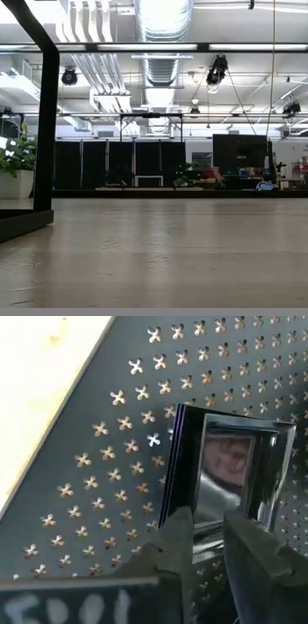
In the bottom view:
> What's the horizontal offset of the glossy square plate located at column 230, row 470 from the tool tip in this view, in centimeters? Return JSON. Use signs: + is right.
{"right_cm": 1.2}
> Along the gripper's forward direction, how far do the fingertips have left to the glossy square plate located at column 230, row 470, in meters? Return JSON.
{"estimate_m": 0.034}
